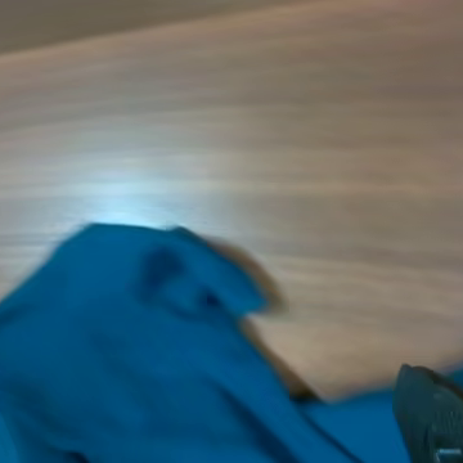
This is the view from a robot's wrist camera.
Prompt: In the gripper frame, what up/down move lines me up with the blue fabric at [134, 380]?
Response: 19.6 centimeters down

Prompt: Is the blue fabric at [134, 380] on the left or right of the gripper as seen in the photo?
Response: Left

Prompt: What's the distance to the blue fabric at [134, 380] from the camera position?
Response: 36.0 centimeters

